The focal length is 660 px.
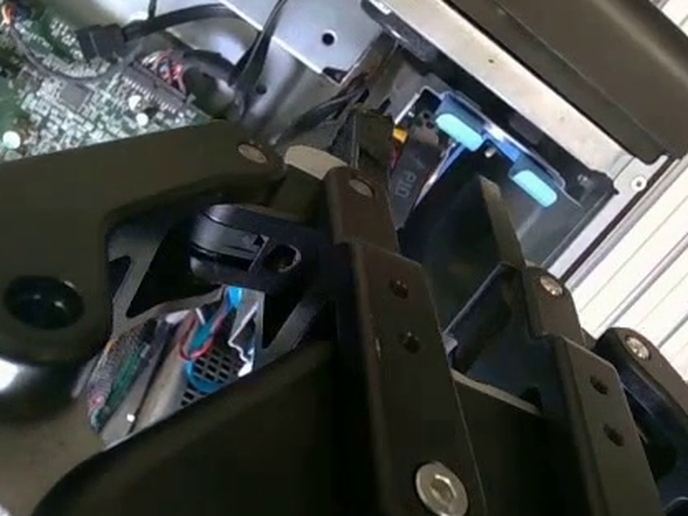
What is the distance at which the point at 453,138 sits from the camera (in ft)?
0.662

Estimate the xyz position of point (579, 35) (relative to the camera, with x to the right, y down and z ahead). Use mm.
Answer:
(66, -62, 174)

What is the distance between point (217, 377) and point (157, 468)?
0.814ft

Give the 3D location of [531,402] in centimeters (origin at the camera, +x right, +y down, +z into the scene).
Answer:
(2.8, 2.2, 9.9)

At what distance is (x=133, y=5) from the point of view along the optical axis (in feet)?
1.052

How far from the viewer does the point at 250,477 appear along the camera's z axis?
6.7cm

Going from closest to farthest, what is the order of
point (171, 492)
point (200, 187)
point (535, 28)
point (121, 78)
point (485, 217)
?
point (171, 492) → point (200, 187) → point (485, 217) → point (535, 28) → point (121, 78)

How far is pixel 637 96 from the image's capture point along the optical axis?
0.594ft

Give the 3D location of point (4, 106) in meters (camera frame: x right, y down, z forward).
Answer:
(-0.166, -0.075, 0.327)

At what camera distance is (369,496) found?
0.209ft

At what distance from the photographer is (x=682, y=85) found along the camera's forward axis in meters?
0.180

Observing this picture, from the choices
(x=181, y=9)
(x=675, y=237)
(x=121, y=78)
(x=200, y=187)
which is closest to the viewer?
(x=200, y=187)

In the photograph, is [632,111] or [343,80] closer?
[632,111]

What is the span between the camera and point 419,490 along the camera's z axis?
64 mm

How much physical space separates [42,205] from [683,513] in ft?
0.312

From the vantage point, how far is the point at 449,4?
0.563ft

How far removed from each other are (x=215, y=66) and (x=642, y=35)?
0.203 m

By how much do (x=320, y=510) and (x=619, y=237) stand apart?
370 millimetres

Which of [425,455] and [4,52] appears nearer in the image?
[425,455]

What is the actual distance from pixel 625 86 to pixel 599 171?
0.027 metres

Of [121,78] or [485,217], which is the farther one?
[121,78]

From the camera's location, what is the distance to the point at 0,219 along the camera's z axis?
0.239 ft

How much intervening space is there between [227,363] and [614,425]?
0.788ft
